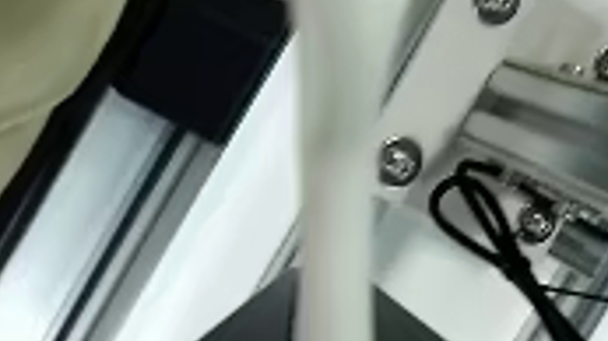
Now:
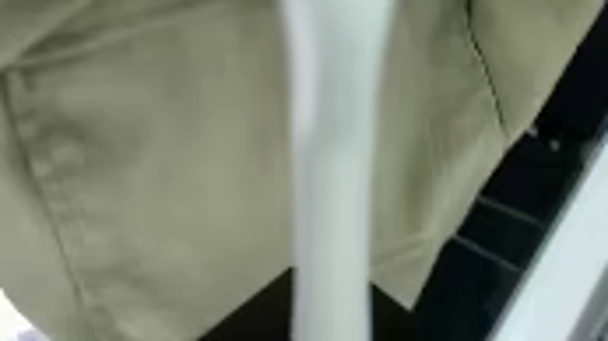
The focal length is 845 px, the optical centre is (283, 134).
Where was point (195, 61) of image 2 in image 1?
out of view
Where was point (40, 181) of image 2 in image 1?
out of view
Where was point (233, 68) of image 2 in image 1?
out of view
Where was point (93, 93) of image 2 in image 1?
out of view
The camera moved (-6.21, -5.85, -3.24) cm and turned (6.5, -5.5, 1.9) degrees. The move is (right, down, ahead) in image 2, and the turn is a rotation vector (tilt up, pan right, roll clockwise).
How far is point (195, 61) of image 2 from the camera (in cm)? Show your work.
Same point in image 1: out of view, so can't triangulate
Depth: about 26.0 cm
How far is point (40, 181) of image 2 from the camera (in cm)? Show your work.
Same point in image 1: out of view, so can't triangulate
Depth: about 25.1 cm
